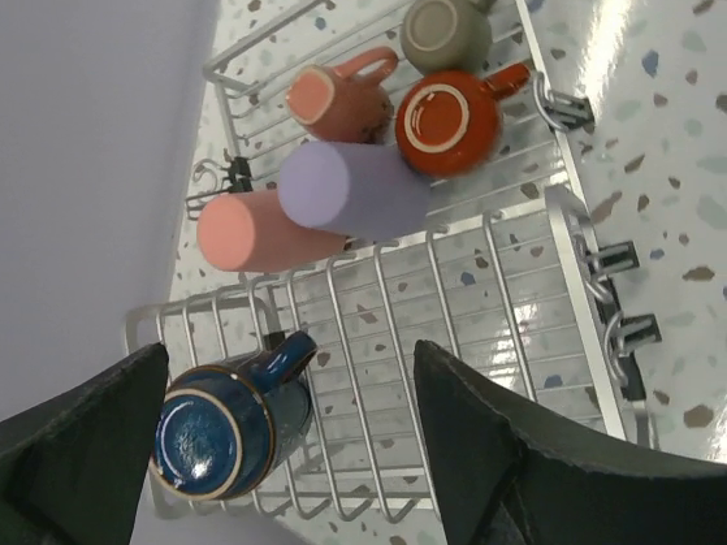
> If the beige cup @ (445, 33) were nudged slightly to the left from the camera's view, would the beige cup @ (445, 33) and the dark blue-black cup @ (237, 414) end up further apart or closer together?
closer together
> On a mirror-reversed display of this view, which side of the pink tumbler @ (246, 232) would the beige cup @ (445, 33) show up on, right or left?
left
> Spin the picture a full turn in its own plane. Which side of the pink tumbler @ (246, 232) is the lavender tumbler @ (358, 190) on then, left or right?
right
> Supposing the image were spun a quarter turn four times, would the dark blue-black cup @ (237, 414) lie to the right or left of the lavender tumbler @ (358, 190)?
left
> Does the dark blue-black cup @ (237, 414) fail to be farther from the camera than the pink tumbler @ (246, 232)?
yes
